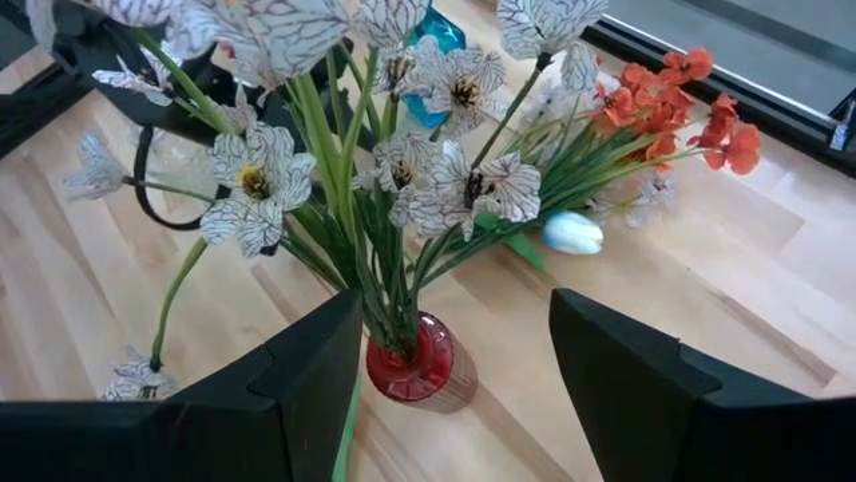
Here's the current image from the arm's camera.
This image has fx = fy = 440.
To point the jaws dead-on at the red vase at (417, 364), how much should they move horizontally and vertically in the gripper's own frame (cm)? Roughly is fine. Left: 2 cm; down: 9 cm.
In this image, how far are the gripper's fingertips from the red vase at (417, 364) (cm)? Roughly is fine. 13 cm.
